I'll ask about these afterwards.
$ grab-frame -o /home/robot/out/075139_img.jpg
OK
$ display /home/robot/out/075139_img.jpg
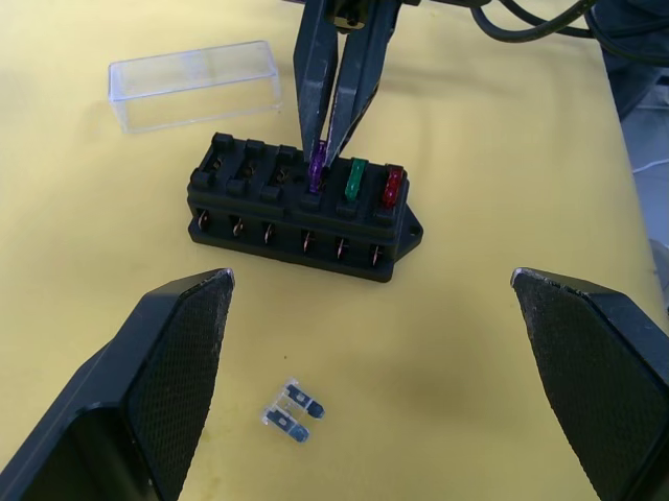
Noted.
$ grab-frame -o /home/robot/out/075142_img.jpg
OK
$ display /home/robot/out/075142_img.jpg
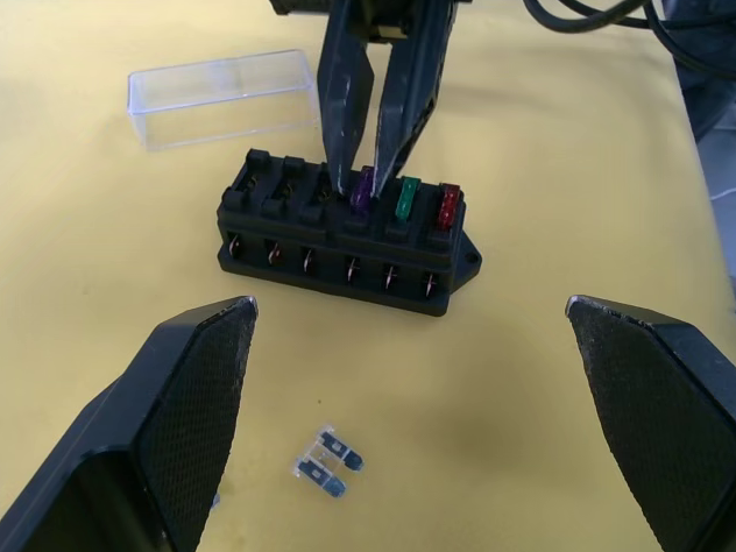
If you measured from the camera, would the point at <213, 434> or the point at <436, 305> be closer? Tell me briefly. The point at <213, 434>.
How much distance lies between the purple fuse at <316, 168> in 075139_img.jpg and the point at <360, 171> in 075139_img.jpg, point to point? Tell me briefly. Just about 1.9 cm.
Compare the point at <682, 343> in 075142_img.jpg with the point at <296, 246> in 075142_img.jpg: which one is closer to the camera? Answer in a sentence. That's the point at <682, 343> in 075142_img.jpg.
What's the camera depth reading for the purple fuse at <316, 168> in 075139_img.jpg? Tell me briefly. 17.3 cm, roughly.
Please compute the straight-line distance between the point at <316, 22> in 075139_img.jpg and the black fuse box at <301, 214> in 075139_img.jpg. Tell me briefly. Best guess: 7.6 cm.
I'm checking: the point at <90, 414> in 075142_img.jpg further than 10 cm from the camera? No
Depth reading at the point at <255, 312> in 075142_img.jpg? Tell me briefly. Depth: 10.6 cm.
